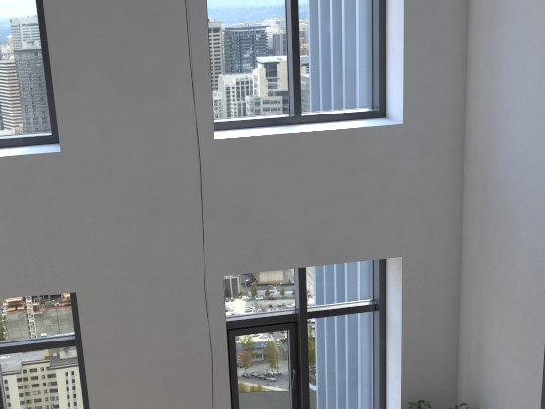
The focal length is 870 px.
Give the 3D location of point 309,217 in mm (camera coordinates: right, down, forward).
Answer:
(255, 93, 6006)

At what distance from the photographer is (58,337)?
628 cm

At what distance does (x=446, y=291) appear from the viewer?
20.9ft

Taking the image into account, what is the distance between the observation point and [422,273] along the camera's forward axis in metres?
6.29

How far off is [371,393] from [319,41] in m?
2.81

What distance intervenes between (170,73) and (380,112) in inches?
63.0

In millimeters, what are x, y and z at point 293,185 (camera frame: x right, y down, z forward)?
(138, -127, 5927)

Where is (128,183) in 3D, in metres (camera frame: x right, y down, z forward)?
(-0.94, -0.14, 5.68)

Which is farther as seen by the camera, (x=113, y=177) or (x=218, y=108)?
(x=218, y=108)

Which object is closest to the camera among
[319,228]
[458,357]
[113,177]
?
[113,177]

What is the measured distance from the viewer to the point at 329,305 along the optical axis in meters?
6.70

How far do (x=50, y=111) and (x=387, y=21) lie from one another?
7.83 feet

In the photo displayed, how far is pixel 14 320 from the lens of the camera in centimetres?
618

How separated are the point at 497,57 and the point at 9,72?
10.4ft

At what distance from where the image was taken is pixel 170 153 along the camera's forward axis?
5.70 meters

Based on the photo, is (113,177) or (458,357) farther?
(458,357)

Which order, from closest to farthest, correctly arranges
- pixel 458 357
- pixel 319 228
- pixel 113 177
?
pixel 113 177 < pixel 319 228 < pixel 458 357

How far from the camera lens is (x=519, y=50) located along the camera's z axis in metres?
5.30

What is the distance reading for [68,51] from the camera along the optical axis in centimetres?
542

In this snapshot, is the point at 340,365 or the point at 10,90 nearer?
the point at 10,90

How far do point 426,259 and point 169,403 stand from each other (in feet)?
6.92

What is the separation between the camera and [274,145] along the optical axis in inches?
230

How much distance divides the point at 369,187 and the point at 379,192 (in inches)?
3.2
